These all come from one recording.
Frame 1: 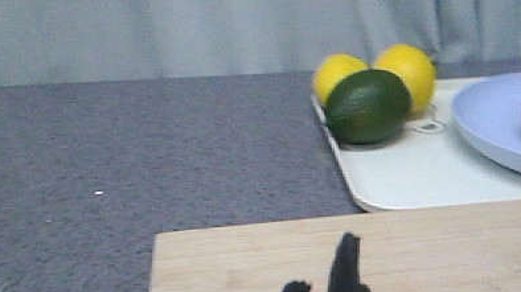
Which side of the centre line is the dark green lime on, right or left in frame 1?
Right.

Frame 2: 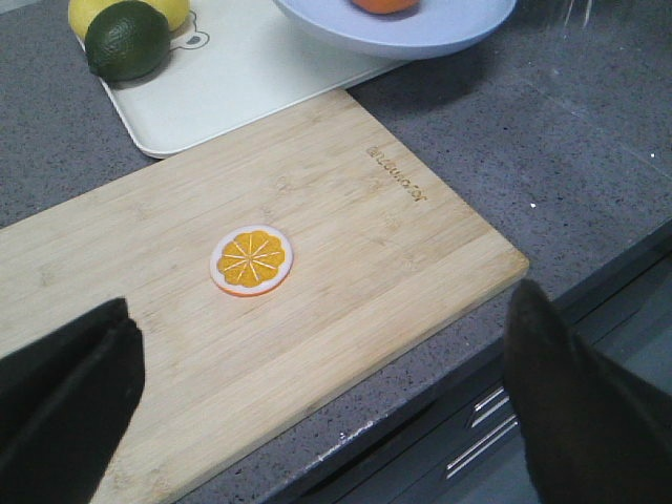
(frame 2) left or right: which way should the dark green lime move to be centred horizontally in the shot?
Right.

